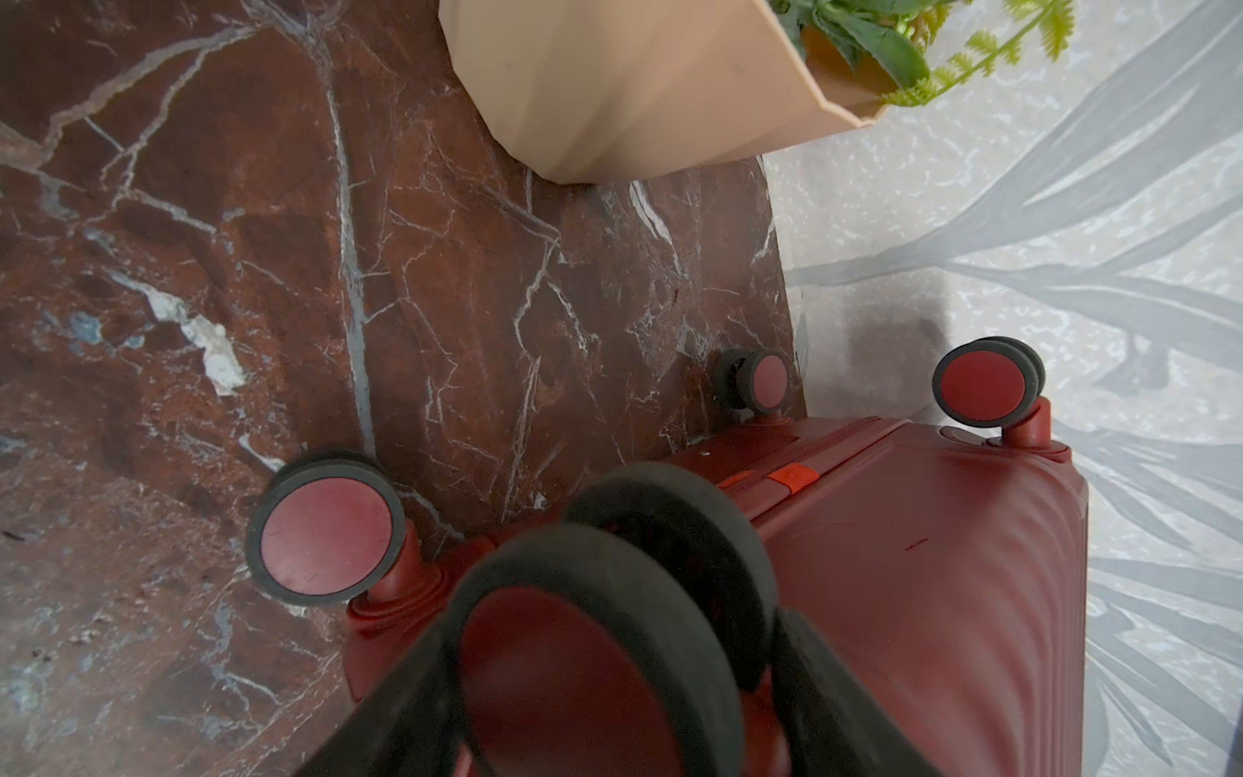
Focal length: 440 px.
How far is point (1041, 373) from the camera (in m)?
0.330
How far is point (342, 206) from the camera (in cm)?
21.4
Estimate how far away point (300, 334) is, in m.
0.206
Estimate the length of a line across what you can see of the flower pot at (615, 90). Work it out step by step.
Actual size ~ 20.7 cm
Opposite edges: (467, 91), (884, 91)
Apparent size = 884 - 467 = 417 px
